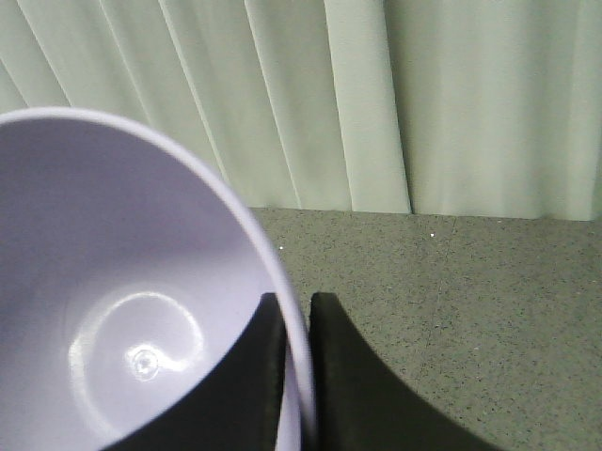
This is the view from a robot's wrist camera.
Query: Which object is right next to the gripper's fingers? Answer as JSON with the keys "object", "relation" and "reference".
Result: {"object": "bowl", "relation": "next to", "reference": "gripper fingers"}
Query: What's the depth of the bowl at pixel <122, 310> in this frame? A rough figure will do.
Result: The bowl at pixel <122, 310> sits about 167 mm away.
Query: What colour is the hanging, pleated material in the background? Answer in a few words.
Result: Pale greenish grey
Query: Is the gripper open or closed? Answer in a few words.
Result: Closed or nearly closed
